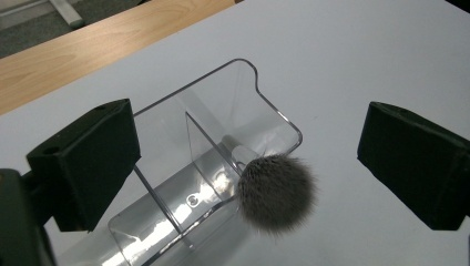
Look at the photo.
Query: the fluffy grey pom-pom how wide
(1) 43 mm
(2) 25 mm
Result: (2)
